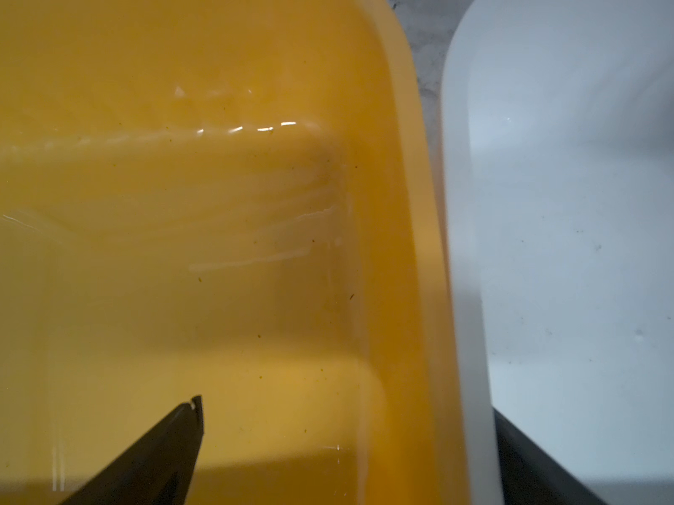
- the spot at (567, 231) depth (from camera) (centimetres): 13.7
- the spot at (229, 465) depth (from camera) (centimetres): 13.3
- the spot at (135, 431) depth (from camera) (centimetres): 13.6
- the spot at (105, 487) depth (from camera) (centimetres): 5.8
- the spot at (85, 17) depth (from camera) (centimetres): 10.4
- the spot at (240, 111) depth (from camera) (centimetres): 14.4
